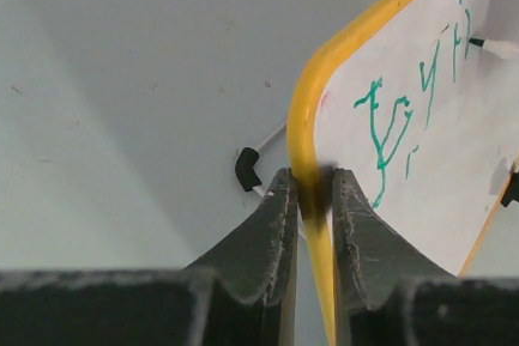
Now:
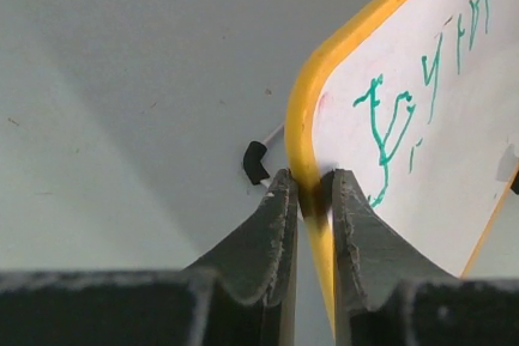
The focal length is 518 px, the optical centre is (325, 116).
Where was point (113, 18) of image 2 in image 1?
[123, 10]
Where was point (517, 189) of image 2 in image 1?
[505, 202]
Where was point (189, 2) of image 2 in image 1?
[197, 1]
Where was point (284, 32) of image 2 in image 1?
[287, 36]
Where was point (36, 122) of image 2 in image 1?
[43, 102]
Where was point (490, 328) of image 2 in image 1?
on the gripper
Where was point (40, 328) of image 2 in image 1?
on the gripper
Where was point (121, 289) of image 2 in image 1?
on the gripper
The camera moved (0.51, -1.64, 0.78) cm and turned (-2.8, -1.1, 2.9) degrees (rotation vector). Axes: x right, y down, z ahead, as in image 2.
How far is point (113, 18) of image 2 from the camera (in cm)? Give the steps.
In image 1: (123, 10)
Lens distortion: small
With the camera's turn undone = (123, 10) rotated by (2.8, 1.1, -2.9) degrees = (127, -6)
Shift in y = -6 - 18 = -24 px
Pixels from centre = -6 - 116 = -122 px
Depth = (focal length * move down - pixels from centre * move ahead) / shift = (518 * (-1.64) - (-122) * 0.78) / (-24) = (-849.52 - (-95.16)) / (-24) = -754.36 / (-24) = 31.4 cm
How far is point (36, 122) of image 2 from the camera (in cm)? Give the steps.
In image 1: (43, 102)
Lens distortion: small
With the camera's turn undone = (43, 102) rotated by (2.8, 1.1, -2.9) degrees = (54, 91)
Shift in y = 91 - 122 = -31 px
Pixels from centre = 91 - 116 = -25 px
Depth = (focal length * move down - pixels from centre * move ahead) / shift = (518 * (-1.64) - (-25) * 0.78) / (-31) = (-849.52 - (-19.5)) / (-31) = -830.02 / (-31) = 26.8 cm
